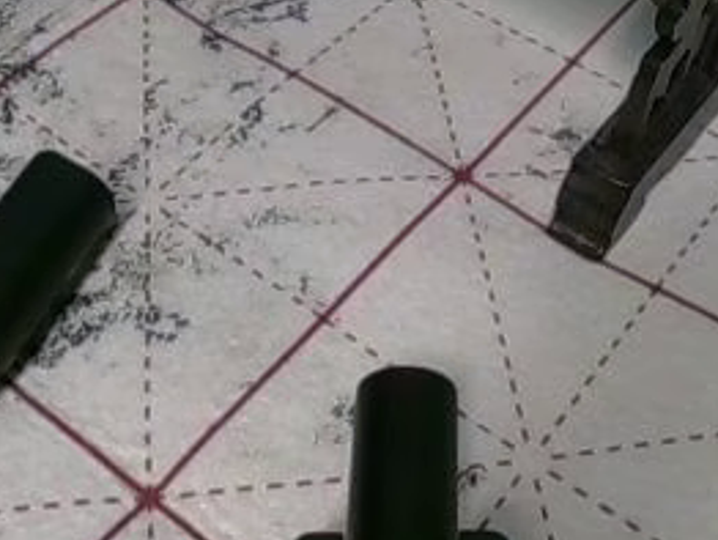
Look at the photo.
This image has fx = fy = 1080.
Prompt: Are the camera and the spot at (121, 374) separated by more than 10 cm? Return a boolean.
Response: True

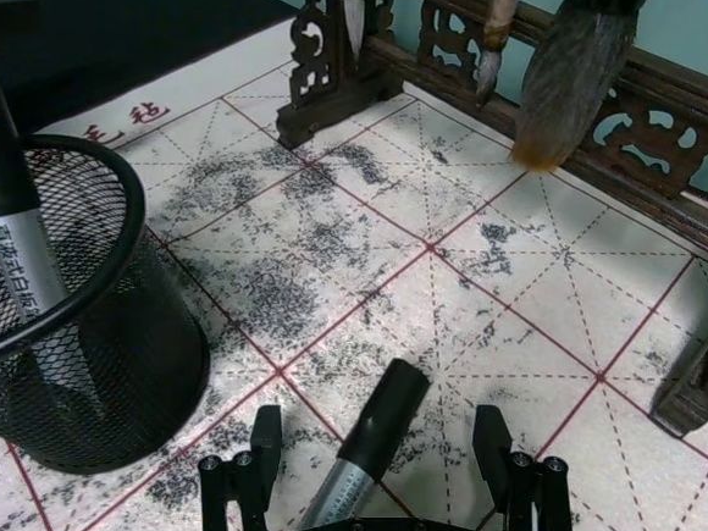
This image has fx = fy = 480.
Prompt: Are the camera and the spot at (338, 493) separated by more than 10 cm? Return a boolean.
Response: True

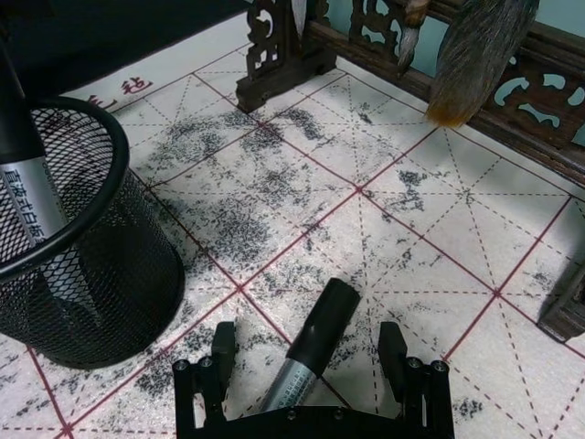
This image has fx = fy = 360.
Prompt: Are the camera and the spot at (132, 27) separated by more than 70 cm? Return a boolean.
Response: False

